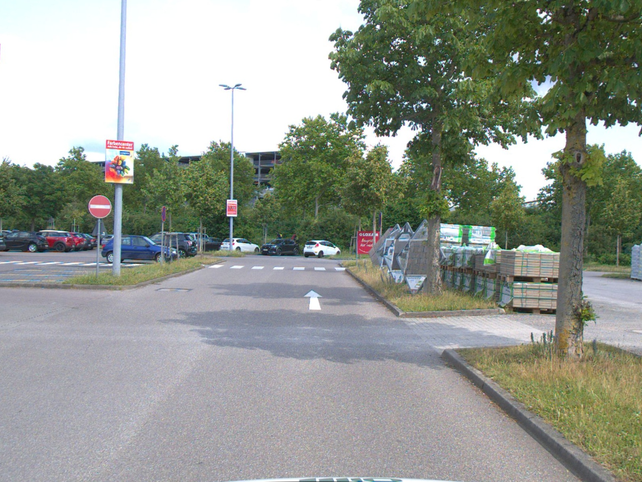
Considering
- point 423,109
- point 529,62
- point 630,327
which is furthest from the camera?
point 423,109

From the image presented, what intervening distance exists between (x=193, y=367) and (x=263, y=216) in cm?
5498

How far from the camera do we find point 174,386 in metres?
6.67

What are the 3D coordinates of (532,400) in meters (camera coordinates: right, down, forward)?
(1.88, 1.35, 5.78)

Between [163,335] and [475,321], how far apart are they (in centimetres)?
548

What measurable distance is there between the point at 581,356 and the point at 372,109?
916cm

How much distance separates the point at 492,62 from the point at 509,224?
42318 millimetres

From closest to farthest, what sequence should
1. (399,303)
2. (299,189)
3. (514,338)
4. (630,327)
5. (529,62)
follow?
(529,62) → (514,338) → (630,327) → (399,303) → (299,189)

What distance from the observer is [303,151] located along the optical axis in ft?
253

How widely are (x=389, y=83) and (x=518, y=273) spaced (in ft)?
14.8

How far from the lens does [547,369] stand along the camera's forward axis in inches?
251

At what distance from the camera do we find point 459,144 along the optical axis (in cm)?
1361

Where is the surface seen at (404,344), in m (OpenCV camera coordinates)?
(1.19, 1.41, 9.26)

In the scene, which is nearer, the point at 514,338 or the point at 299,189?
the point at 514,338

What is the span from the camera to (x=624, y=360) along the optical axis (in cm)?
678

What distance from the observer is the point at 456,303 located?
13170 millimetres

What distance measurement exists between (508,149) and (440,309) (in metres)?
5.25

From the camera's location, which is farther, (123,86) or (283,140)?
(283,140)

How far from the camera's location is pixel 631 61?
21.8 feet

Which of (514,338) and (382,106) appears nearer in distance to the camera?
(514,338)

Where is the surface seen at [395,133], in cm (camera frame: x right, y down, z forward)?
(176, -240, 1528)

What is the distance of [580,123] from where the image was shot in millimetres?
6963

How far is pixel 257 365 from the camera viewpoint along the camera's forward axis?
768 cm
